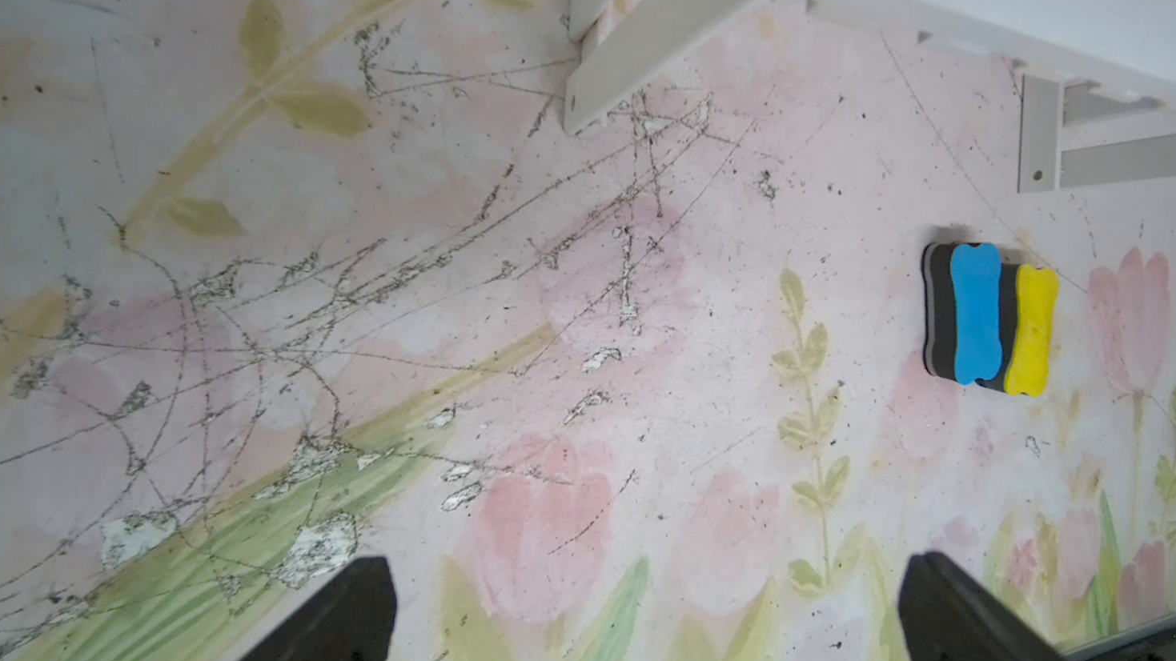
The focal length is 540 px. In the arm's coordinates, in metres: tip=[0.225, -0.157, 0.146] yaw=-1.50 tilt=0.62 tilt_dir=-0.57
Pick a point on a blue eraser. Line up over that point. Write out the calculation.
Blue eraser: pixel (975, 258)
Going straight down, the gripper lands at: (517, 421)
Error right in the image ≈ 0.240 m
Error up in the image ≈ 0.065 m
Image right, in the arm's axes = (cos(yaw), sin(yaw)) = (cos(-1.50), sin(-1.50)) = (0.071, -0.997)
Image up, in the arm's axes = (-sin(yaw), cos(yaw)) = (0.997, 0.071)
Move = error right × image right + error up × image up = 0.240 × (0.071, -0.997) + 0.065 × (0.997, 0.071) = (0.082, -0.235) m
Target = tip + move = (0.225, -0.157) + (0.082, -0.235) = (0.307, -0.392) m
Length of the move = √(0.082² + (-0.235)²) = 0.249 m
Already lined up (within 0.02 m)? 0.249 ≥ 0.02, so no
